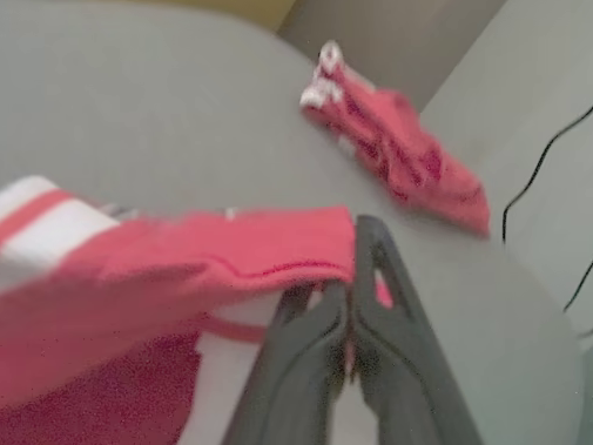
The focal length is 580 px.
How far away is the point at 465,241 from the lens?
1.591ft

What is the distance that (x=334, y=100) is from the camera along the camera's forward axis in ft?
1.525

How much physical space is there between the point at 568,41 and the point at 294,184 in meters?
0.717

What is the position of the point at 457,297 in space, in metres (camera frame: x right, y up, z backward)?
(0.116, -0.054, -0.411)

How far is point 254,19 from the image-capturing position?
78.9 centimetres

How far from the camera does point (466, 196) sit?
475mm

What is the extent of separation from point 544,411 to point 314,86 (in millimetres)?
303

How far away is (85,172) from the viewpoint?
0.975ft

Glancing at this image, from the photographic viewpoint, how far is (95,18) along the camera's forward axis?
42.2 centimetres

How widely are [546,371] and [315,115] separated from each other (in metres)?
0.273

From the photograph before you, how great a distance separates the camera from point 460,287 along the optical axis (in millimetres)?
427

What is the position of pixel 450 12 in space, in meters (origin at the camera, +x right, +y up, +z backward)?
(0.217, 0.298, -0.779)

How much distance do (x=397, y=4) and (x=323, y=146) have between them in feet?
1.357

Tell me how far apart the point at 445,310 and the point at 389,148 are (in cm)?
12.9

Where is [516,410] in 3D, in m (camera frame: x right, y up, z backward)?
(0.142, -0.122, -0.368)

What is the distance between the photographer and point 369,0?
791 millimetres

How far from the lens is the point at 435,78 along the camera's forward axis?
37.94 inches
